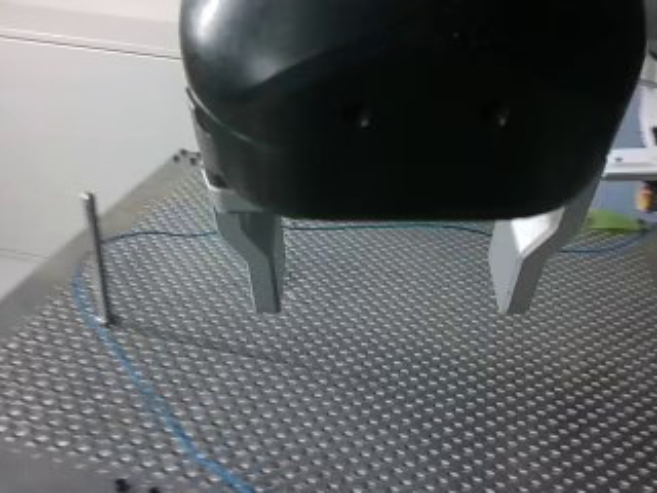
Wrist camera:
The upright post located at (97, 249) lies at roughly 644 millimeters from the camera.
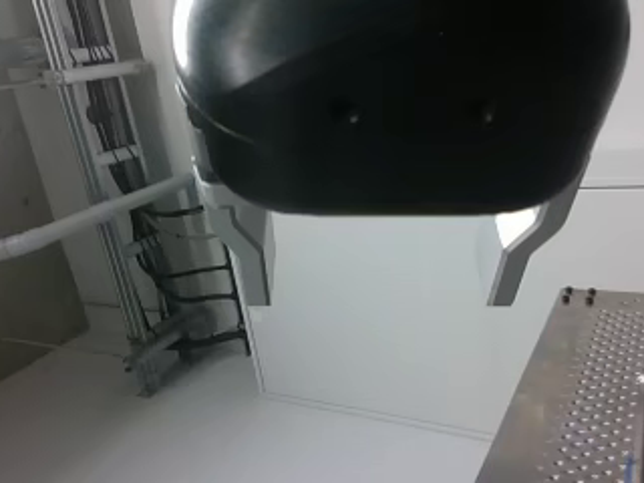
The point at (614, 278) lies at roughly 1302 millimeters from the camera.
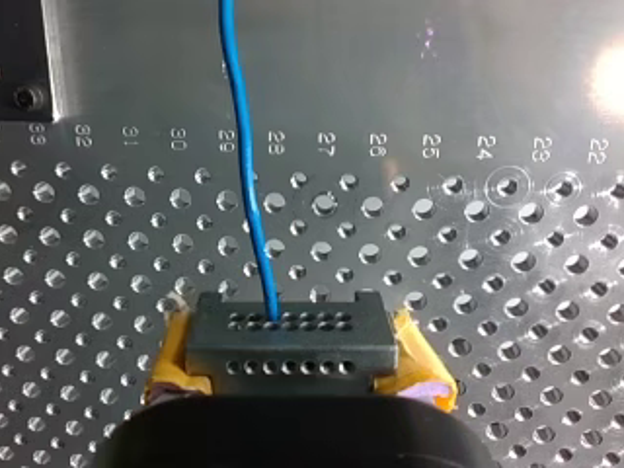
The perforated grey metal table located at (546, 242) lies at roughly 237 millimeters from the camera.
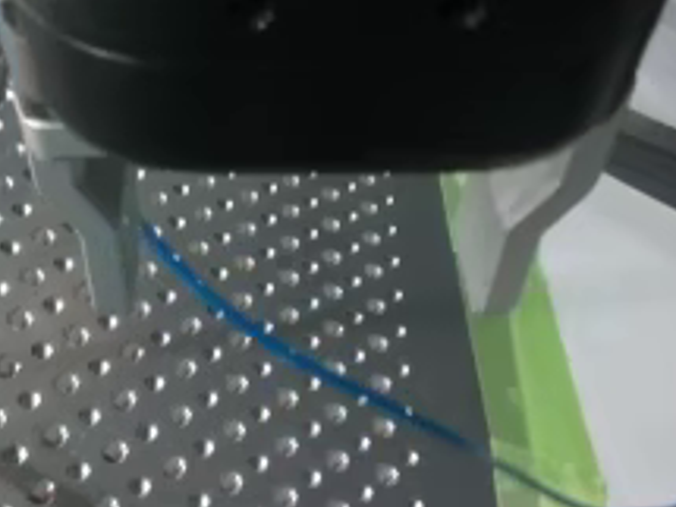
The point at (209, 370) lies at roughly 340 millimeters from the camera.
